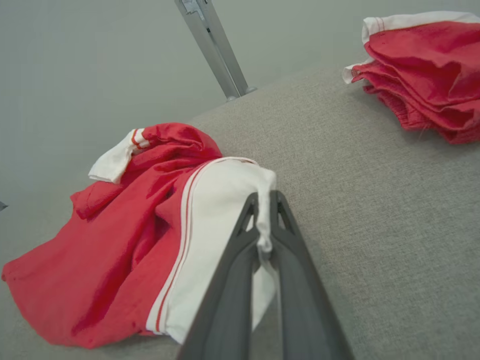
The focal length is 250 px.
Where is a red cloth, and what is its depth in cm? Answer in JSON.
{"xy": [87, 280], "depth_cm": 20.4}
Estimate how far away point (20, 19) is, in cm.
53.3
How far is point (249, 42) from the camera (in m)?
0.641
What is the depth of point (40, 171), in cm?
82.5
